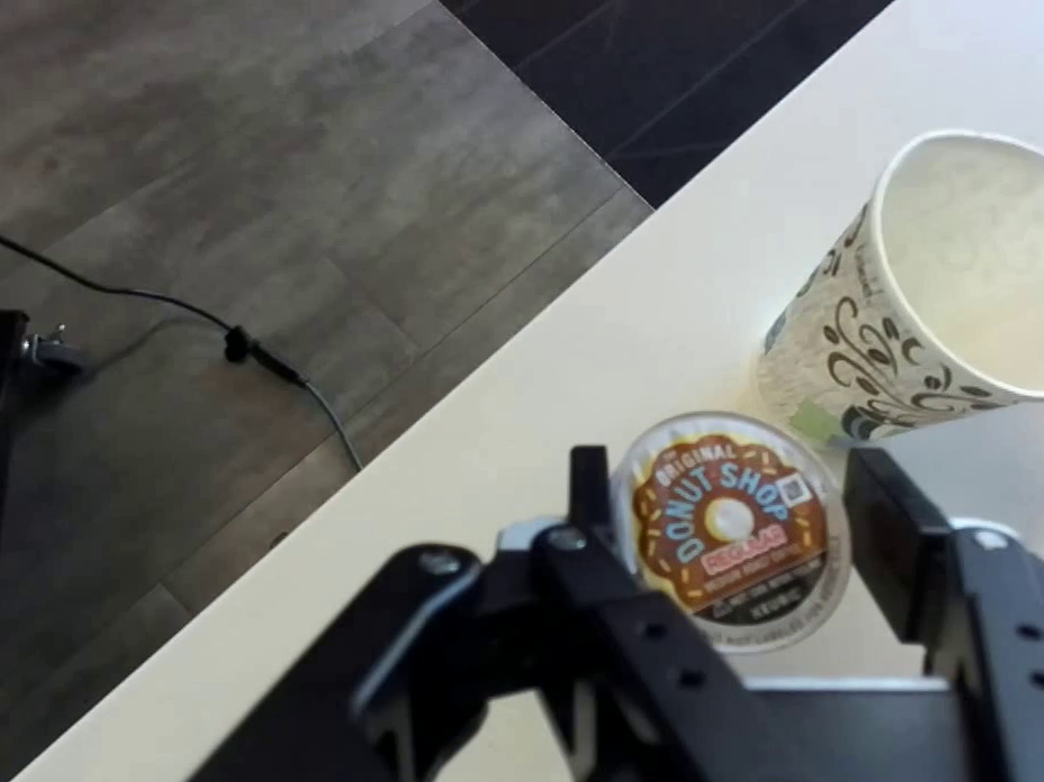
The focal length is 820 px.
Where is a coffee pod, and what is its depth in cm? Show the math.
Pixel: (731, 523)
Opposite edges: (641, 437), (831, 611)
Size in the image = √((831 - 641)² + (611 - 437)²) = 258 px
Real size ≈ 5.0 cm
Distance from the camera = focal length · real size / size in the image = 820 · 5.0 / 258 = 15.9 cm
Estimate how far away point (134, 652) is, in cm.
102.7
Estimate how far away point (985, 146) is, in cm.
24.8
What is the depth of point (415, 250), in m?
1.260
